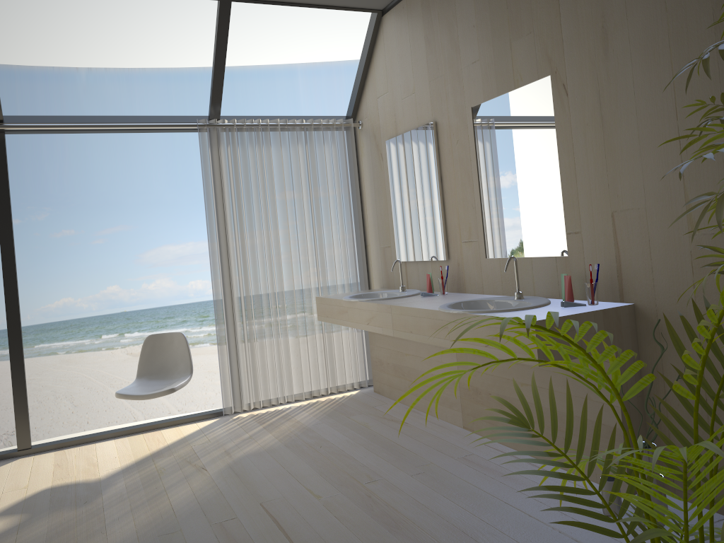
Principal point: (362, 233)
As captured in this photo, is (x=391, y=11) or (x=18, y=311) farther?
(x=391, y=11)

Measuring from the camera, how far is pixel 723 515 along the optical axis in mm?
2327

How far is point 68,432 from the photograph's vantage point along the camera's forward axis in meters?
13.2

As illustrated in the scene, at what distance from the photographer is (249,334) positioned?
4485 millimetres

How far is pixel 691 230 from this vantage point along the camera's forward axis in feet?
7.74

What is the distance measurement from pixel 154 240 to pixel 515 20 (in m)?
12.2

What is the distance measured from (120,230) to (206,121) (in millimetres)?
10379

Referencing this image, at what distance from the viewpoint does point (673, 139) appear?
154 centimetres

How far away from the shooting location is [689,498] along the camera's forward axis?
101 cm

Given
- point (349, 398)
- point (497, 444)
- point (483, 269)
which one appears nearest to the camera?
point (497, 444)

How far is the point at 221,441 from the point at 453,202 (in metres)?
2.04

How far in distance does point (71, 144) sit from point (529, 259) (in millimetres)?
12737

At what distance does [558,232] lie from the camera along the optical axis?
118 inches

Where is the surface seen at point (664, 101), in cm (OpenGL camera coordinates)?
(117, 51, -242)

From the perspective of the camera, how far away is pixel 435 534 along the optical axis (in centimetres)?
239

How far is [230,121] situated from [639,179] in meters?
2.92

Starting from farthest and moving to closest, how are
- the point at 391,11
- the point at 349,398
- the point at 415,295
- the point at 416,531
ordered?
the point at 349,398 > the point at 391,11 > the point at 415,295 > the point at 416,531

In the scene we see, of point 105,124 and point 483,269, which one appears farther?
point 105,124

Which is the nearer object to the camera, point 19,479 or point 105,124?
point 19,479

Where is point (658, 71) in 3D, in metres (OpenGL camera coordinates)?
(1.15, 0.63, -2.43)

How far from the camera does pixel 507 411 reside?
326 centimetres

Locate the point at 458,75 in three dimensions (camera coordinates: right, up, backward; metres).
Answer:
(0.56, 0.93, -3.65)

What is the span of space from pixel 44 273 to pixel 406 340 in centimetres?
1139
